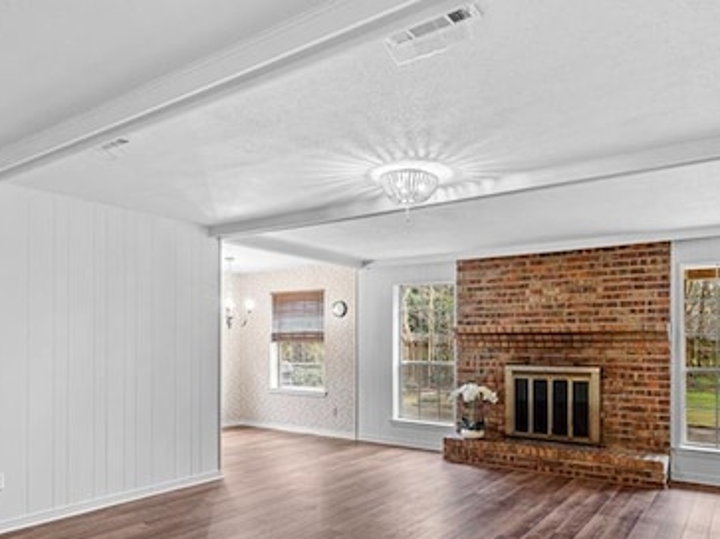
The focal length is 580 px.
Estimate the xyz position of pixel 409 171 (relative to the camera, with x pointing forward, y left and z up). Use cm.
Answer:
(352, -30, 57)

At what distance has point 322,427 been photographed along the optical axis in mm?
8153

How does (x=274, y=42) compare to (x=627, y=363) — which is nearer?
(x=274, y=42)

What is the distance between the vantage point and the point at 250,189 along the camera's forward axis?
13.9ft

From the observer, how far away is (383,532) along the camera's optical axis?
3.93 meters

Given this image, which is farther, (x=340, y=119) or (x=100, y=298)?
(x=100, y=298)

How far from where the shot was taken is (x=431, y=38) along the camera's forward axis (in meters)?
2.14

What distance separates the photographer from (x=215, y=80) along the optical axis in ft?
7.69

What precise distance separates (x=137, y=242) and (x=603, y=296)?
460cm

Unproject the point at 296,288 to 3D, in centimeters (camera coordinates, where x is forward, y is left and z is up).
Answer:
(869, 93, -31)

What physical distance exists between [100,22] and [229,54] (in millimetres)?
436

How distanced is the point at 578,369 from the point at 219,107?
187 inches

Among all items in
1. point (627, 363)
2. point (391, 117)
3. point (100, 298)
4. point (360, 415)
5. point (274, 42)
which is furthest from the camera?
point (360, 415)

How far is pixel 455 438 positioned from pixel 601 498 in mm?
1974

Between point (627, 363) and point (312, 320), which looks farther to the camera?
point (312, 320)

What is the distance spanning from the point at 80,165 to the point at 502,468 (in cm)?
479

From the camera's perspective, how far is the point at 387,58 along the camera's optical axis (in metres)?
2.33

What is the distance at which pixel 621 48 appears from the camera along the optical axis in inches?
86.8

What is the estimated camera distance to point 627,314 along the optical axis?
584cm

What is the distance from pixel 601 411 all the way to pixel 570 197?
2719 mm

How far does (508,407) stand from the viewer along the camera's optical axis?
6458 millimetres

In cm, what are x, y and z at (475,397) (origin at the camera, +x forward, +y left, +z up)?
(666, -136, -152)

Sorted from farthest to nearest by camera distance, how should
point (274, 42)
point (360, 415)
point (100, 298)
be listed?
point (360, 415)
point (100, 298)
point (274, 42)
